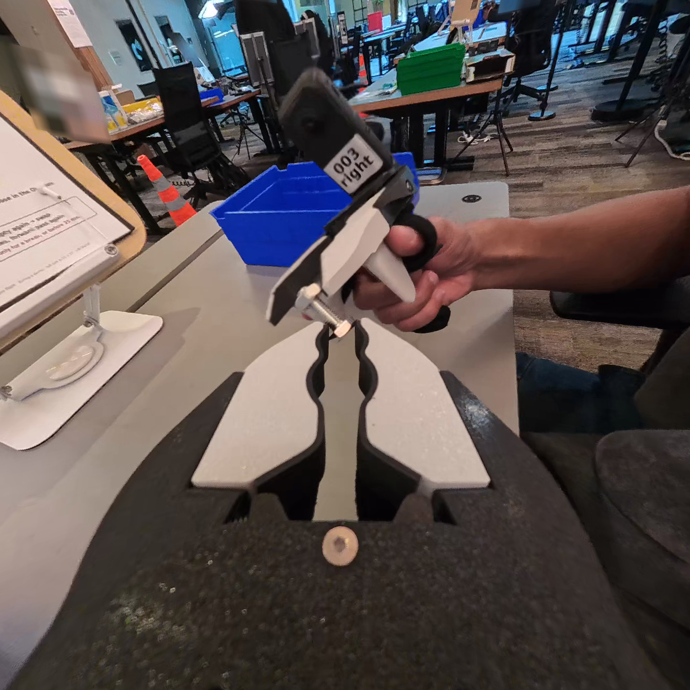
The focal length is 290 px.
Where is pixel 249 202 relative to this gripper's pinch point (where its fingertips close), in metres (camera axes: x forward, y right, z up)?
(0.393, -0.176, 0.253)

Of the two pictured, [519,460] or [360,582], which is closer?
[360,582]

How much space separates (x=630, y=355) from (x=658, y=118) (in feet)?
7.643

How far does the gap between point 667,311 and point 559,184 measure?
2.280 metres

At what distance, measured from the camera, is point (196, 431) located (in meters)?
0.074

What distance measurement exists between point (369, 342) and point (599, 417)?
0.377m

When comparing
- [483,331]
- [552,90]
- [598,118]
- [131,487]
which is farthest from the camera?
[552,90]

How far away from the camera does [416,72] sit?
1319 millimetres

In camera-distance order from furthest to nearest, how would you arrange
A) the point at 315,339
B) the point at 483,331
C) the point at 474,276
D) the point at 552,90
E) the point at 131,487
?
the point at 552,90
the point at 483,331
the point at 474,276
the point at 315,339
the point at 131,487

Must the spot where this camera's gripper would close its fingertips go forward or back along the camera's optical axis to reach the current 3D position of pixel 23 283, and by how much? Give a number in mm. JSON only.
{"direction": "forward", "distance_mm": 153}

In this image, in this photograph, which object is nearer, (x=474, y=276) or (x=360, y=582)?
(x=360, y=582)

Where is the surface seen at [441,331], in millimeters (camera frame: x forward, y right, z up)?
(340, 114, 16)

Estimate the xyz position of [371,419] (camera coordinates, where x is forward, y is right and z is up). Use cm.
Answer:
(7.7, 0.7, -2.0)

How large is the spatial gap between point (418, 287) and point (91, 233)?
1.296 feet

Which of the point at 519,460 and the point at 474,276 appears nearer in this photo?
the point at 519,460

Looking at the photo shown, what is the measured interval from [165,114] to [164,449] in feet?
10.274

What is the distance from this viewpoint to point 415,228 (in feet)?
0.581

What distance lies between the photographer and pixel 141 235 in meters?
0.394

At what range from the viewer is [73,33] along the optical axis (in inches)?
151.00

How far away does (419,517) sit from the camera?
0.183ft

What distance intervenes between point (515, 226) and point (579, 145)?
3116 millimetres

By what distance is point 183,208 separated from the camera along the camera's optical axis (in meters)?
1.768

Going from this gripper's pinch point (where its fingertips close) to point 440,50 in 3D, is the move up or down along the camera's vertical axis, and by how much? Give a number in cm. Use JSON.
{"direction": "up", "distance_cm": 125.1}

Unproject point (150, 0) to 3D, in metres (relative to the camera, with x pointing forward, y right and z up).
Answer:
(4.983, -3.344, 5.930)

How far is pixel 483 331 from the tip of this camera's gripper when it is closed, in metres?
0.243

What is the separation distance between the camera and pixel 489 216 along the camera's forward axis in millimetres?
497

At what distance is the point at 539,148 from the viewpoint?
2472 mm
